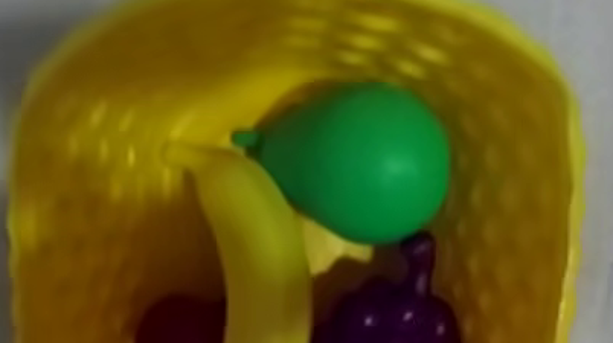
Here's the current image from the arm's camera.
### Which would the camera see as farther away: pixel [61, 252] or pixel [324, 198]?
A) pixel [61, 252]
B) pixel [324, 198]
B

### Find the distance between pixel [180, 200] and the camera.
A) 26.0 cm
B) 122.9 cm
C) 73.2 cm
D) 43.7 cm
A

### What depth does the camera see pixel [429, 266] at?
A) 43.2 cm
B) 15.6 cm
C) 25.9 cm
C

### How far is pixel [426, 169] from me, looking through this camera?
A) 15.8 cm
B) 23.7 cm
B

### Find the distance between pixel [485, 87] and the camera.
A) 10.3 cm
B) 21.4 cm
B

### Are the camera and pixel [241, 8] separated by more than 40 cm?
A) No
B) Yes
A

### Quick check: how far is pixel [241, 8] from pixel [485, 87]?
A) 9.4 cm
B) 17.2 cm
A

